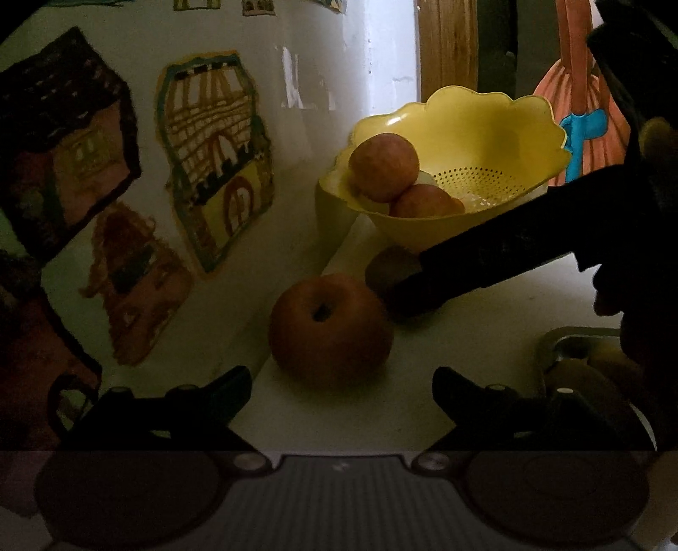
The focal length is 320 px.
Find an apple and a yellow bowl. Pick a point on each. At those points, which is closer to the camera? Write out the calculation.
Apple: pixel (330, 329), depth ≈ 15.7 cm
Yellow bowl: pixel (493, 150), depth ≈ 29.0 cm
Compare the depths: 15.7 < 29.0
Answer: apple
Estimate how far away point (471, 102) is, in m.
0.270
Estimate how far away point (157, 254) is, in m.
0.104
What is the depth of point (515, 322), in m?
0.217
